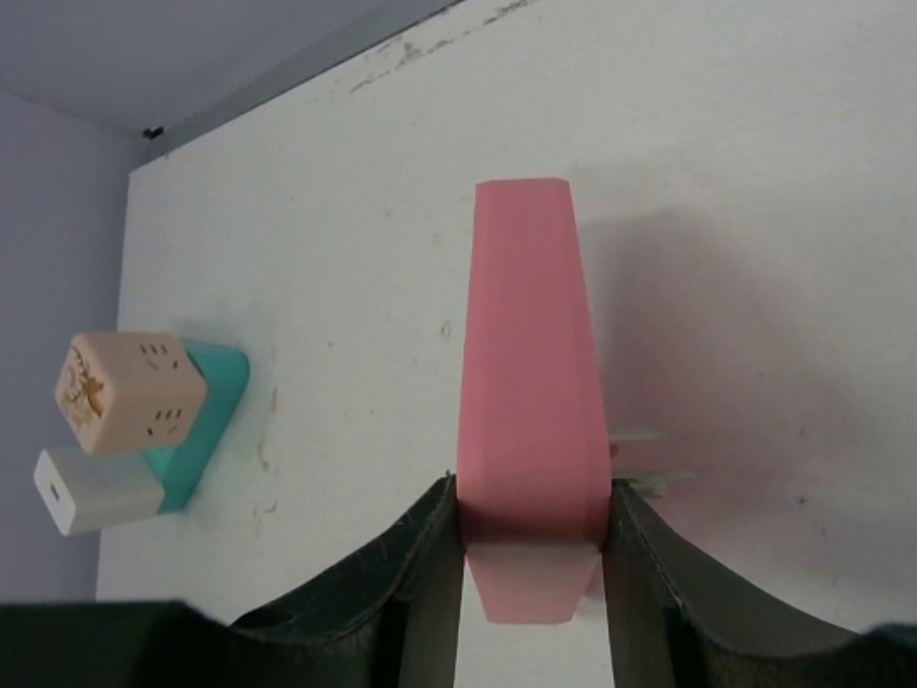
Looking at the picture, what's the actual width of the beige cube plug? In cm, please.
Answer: 8.4 cm
